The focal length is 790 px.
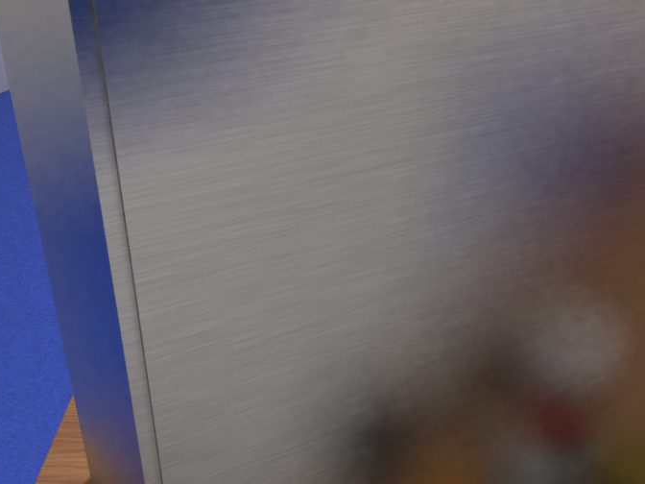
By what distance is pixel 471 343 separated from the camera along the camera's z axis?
46.4 centimetres

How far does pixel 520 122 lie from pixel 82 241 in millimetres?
227

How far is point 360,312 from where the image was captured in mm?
409

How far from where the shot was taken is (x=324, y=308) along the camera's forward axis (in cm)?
39.5

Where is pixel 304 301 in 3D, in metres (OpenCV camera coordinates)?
(-0.009, 0.029, 0.387)

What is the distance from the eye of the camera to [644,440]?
62.4cm

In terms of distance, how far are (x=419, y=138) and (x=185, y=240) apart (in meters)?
0.120

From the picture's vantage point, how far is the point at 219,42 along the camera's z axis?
11.94 inches

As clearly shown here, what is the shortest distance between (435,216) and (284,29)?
0.440 ft

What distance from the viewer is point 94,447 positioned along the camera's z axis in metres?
0.623

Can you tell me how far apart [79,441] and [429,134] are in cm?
57.1

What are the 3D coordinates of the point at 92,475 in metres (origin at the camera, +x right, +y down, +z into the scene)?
(-0.209, 0.212, 0.715)

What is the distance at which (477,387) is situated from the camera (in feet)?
1.599

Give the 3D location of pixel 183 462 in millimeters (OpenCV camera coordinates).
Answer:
(-70, 111, 399)

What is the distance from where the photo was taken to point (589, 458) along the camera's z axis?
1.958 feet

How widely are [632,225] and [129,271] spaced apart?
30.9cm

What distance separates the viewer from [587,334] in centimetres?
51.7
